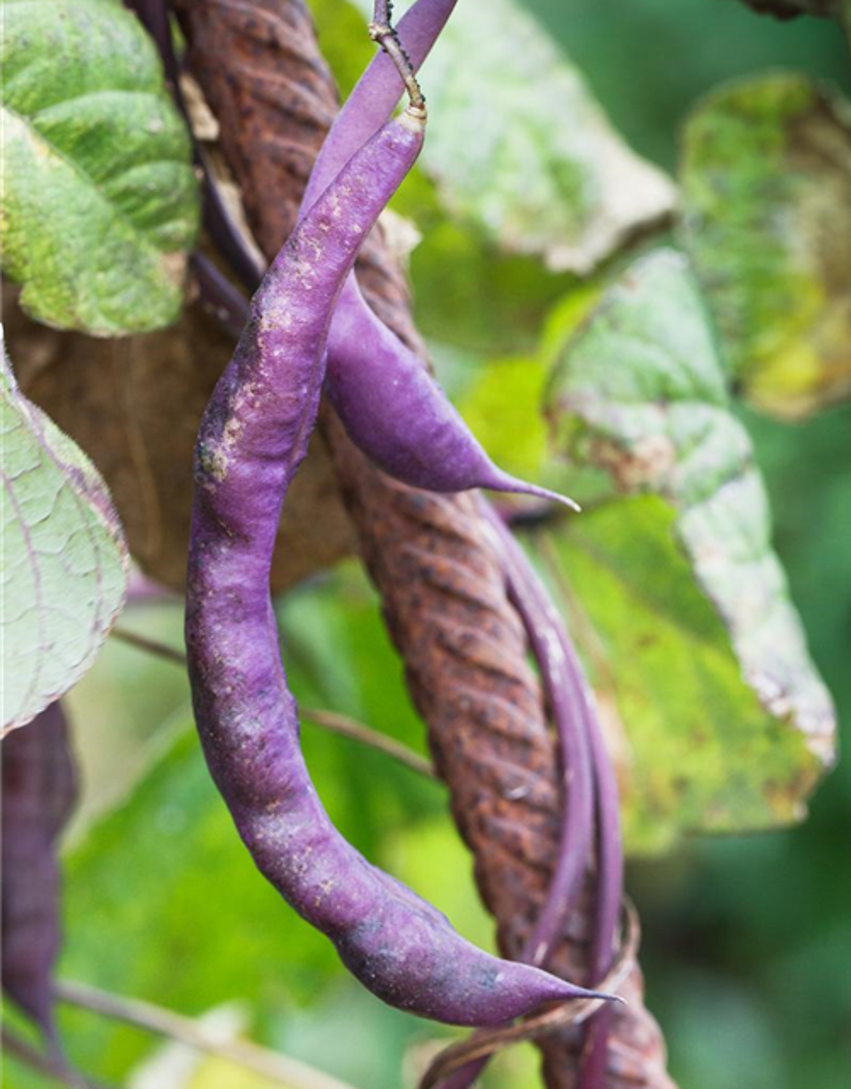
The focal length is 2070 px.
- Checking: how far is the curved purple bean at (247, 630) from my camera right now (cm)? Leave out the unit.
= 22.5
